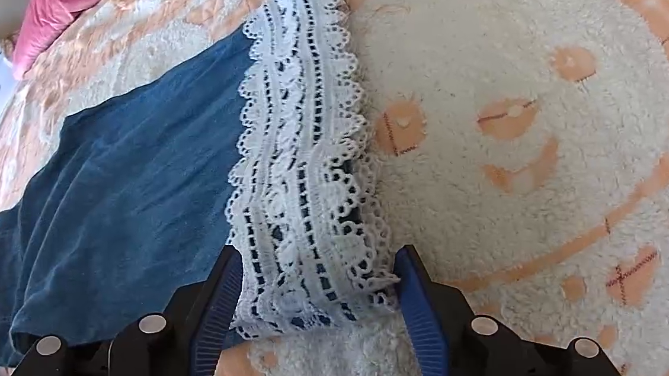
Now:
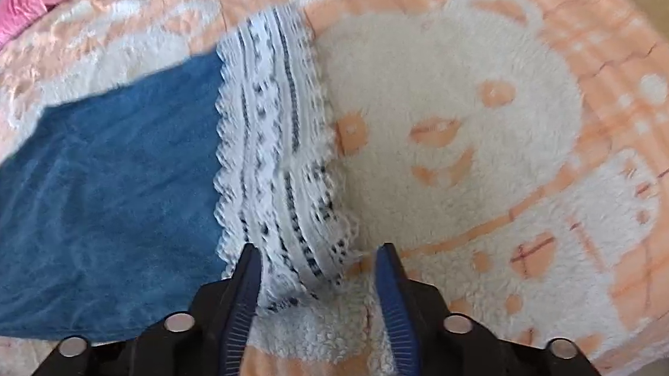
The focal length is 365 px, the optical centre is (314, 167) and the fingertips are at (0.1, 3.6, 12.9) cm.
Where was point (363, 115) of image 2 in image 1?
[417, 102]
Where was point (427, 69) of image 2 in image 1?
[486, 38]
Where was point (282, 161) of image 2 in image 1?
[299, 154]
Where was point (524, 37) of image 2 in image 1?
out of view
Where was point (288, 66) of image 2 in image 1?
[311, 37]
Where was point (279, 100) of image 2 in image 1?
[302, 79]
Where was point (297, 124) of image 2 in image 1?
[321, 108]
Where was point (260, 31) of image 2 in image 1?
[286, 2]
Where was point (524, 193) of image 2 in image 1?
[621, 195]
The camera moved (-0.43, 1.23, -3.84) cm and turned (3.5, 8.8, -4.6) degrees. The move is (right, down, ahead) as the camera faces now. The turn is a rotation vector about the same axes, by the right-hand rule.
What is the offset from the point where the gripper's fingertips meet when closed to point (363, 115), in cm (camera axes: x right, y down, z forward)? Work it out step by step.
Same point in image 1: (417, 102)
Lens distortion: too large to triangulate
Depth ~ 20.2 cm
Right of the camera = (x - centre x) * depth / focal length = (363 - 314) * 20.2 / 365 = 2.7 cm
Down from the camera = (y - centre y) * depth / focal length = (115 - 167) * 20.2 / 365 = -2.9 cm
From the fingertips = (right, down, depth) - fingertips = (2.7, -2.9, 20.2) - (0.1, 3.6, 12.9) = (2.6, -6.5, 7.3) cm
Between the fingers? no
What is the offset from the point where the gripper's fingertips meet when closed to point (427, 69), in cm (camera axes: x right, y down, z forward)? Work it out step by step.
Same point in image 1: (486, 38)
Lens distortion: too large to triangulate
Depth ~ 21.4 cm
Right of the camera ~ 7.0 cm
Down from the camera ~ -6.1 cm
From the fingertips = (right, down, depth) - fingertips = (7.0, -6.1, 21.4) - (0.1, 3.6, 12.9) = (6.9, -9.7, 8.5) cm
Between the fingers? no
